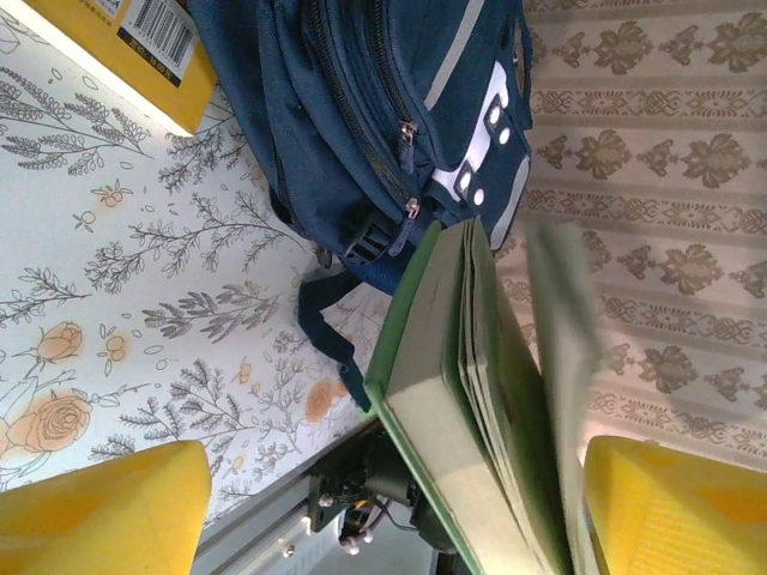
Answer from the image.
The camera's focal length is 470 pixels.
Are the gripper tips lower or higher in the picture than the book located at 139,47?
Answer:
Lower
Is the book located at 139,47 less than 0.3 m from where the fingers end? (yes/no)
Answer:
Yes
